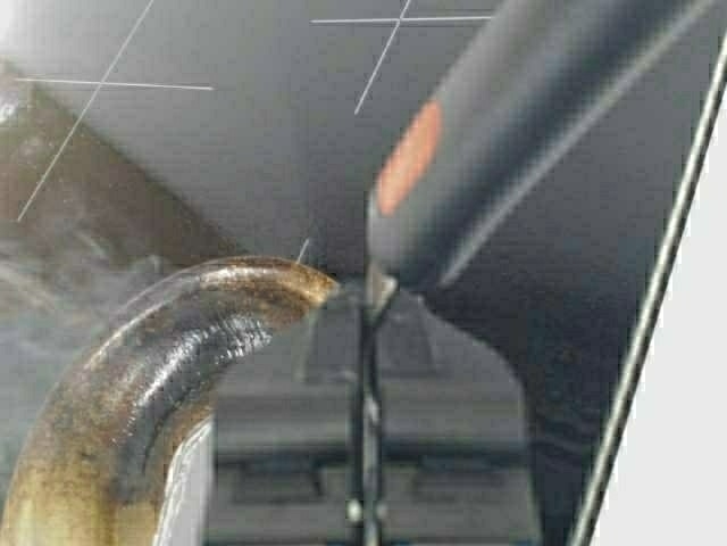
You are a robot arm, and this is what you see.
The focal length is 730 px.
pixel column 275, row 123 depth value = 375 millimetres.
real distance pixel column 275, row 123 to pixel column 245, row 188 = 39 millimetres.
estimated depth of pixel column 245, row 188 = 364 millimetres.
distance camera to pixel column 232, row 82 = 392 millimetres.
